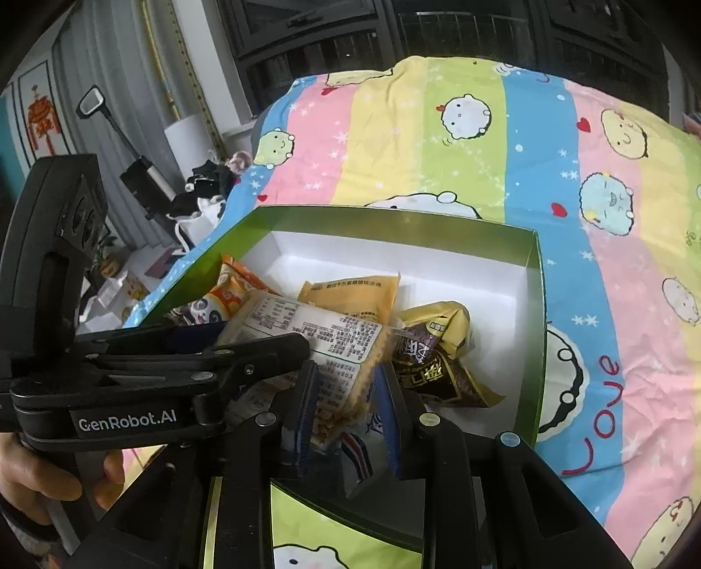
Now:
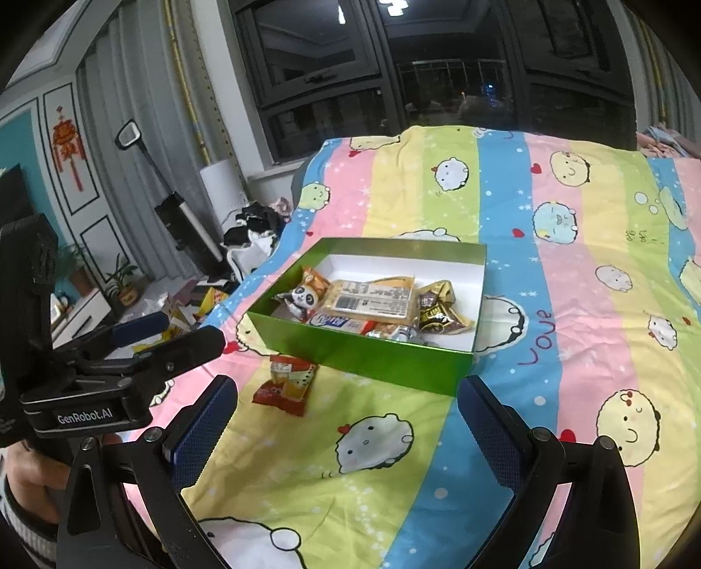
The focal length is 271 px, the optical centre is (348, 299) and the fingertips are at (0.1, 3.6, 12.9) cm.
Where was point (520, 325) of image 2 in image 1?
[575, 388]
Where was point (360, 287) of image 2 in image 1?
[281, 312]
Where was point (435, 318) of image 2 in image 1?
[430, 387]
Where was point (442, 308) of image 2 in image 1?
[445, 366]
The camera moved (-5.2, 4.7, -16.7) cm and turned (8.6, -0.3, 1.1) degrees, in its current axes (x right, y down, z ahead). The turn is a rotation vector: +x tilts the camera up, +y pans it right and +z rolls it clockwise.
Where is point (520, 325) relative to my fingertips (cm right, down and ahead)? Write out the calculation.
Match in image 1: (575, 388)
Lens distortion: too large to triangulate
Depth by eye ~ 29.0 cm
Right of the camera ~ 21.6 cm
Down from the camera ~ 3.3 cm
Offset = (right, down, depth) - fingertips = (21.6, 3.3, 29.0) - (0.1, 3.6, 12.9) = (21.5, -0.3, 16.1) cm
Would the fingertips close on that exact spot? no
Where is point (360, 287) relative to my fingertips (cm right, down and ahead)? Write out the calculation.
Match in image 1: (281, 312)
Lens distortion: small
Without the rotation = (281, 312) rotated by (-8.6, 0.3, -1.1) degrees = (282, 355)
Parallax in x = 282 - 360 = -78 px
Pixels from centre = 282 - 348 = -66 px
Depth = (focal length * move right - pixels from centre * move ahead) / parallax = (271 * (-5.2) - (-66) * (-16.7)) / (-78) = (-1409.2 - 1102.2) / (-78) = -2511.4 / (-78) = 32.2 cm
Right of the camera = (x - centre x) * depth / focal length = (360 - 348) * 32.2 / 271 = 1.4 cm
Down from the camera = (y - centre y) * depth / focal length = (287 - 299) * 32.2 / 271 = -1.4 cm
Offset = (right, down, depth) - fingertips = (1.4, -1.4, 32.2) - (0.1, 3.6, 12.9) = (1.3, -5.0, 19.3) cm
Would the fingertips close on that exact spot? no
